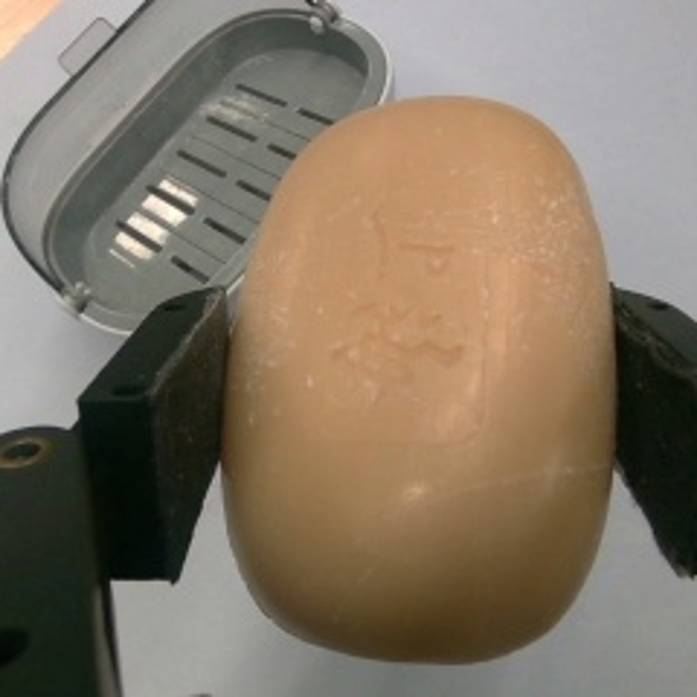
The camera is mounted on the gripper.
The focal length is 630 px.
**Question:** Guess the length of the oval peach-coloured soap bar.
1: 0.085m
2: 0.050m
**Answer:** 1

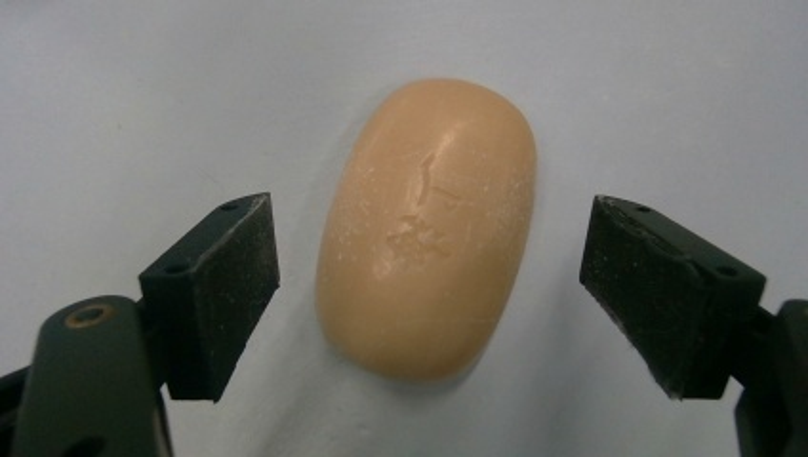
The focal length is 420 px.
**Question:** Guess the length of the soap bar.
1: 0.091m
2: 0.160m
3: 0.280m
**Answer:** 1

